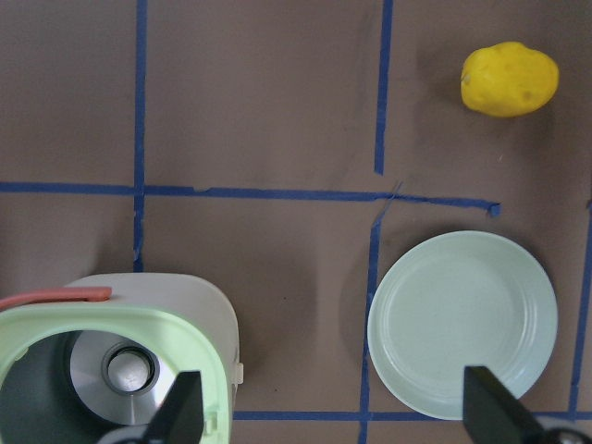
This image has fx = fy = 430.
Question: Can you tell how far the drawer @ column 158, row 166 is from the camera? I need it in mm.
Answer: I can't find the drawer in this picture.

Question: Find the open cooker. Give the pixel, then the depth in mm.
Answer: column 111, row 361, 398 millimetres

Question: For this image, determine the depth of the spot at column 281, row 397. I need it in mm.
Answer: 462 millimetres

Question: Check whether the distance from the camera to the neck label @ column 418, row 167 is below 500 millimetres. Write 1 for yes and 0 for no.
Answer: I can't spot any neck label.

